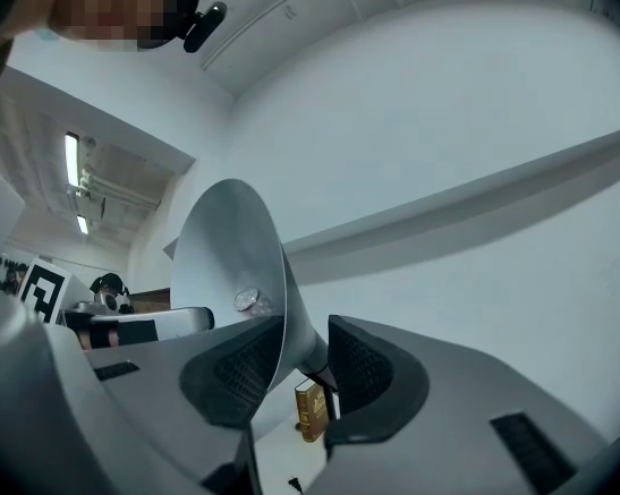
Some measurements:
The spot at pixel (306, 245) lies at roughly 69 cm from the camera.
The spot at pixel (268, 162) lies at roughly 76 cm from the camera.
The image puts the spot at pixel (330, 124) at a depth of 61 cm.
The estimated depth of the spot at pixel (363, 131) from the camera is 52 cm.
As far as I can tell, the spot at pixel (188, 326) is 11 cm from the camera.
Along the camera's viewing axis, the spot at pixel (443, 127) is 38 cm out.
